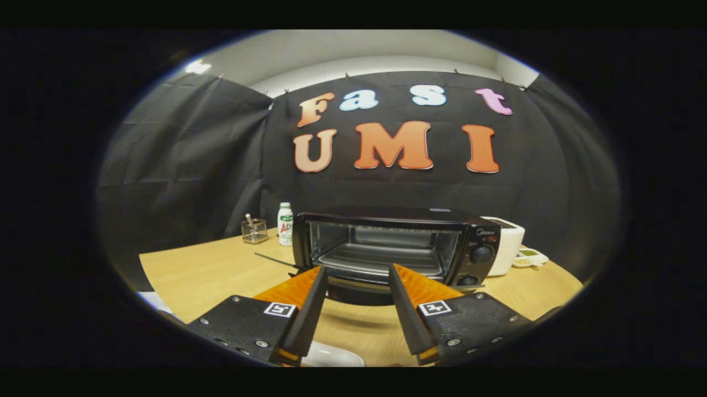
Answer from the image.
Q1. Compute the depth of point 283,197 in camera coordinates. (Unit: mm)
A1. 1024

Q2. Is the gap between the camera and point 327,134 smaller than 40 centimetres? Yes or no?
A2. no

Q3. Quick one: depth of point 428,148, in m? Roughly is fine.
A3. 0.73

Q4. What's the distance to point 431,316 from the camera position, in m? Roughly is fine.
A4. 0.06

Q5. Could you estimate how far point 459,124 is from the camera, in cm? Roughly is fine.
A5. 67

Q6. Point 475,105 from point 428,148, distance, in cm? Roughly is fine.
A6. 44

